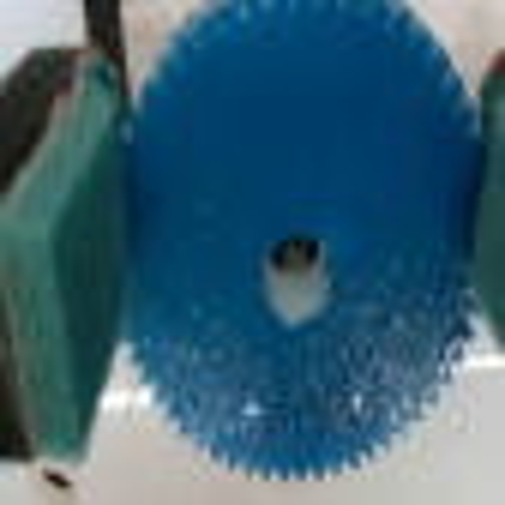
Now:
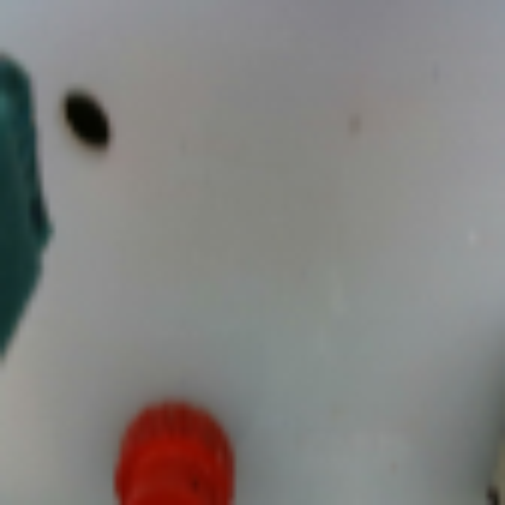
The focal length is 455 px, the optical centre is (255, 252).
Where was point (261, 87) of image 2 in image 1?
out of view
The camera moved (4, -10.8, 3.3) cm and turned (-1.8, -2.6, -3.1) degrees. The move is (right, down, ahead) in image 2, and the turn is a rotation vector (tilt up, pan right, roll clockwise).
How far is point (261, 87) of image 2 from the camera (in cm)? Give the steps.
Same point in image 1: out of view, so can't triangulate
Estimated depth ≈ 22.9 cm
